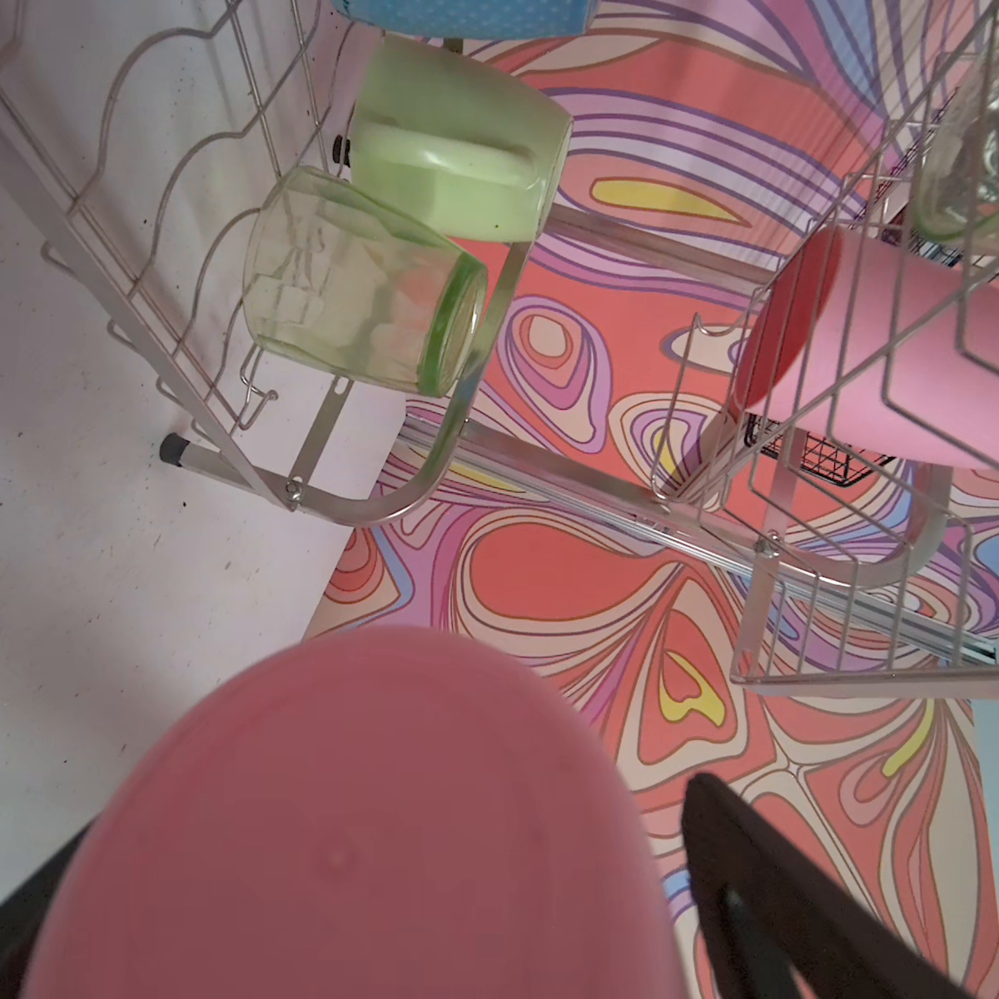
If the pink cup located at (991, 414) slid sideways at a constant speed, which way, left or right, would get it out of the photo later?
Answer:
left
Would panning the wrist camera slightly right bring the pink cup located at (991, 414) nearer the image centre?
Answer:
yes
